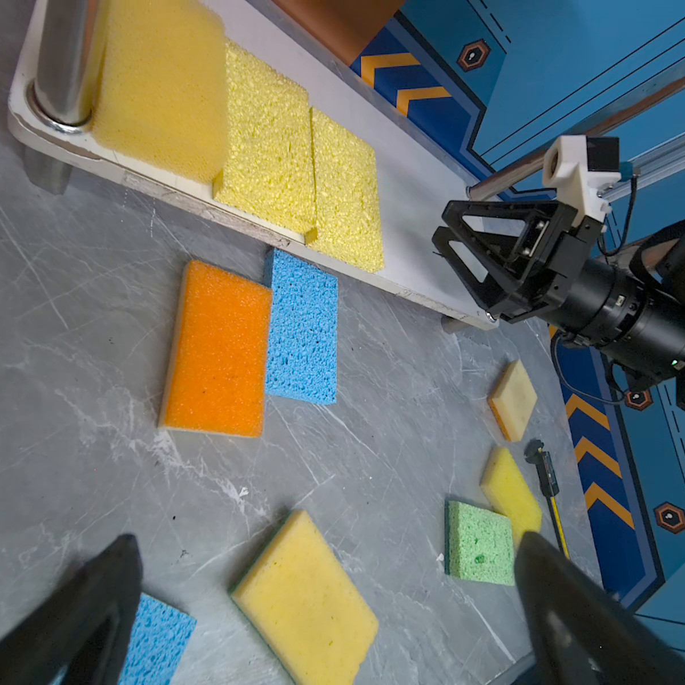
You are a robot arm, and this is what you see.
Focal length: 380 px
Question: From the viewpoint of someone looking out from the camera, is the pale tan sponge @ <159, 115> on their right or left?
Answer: Left

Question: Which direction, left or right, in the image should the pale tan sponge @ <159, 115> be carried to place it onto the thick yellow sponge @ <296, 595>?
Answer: Right

